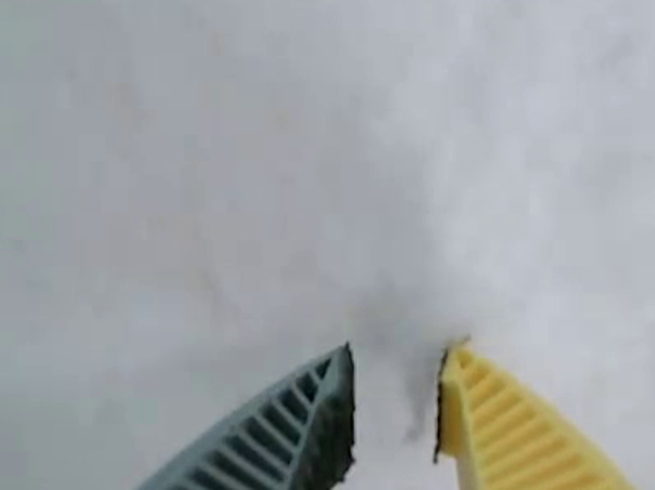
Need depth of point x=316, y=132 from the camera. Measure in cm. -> Estimated at 13.2 cm.
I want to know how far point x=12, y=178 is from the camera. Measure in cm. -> Roughly 13.9 cm from the viewpoint.
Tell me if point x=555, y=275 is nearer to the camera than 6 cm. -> no
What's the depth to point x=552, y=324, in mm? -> I'd estimate 131 mm.
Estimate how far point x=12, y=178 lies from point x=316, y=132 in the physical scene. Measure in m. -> 0.055 m or so.
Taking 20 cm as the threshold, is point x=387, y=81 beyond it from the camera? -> no
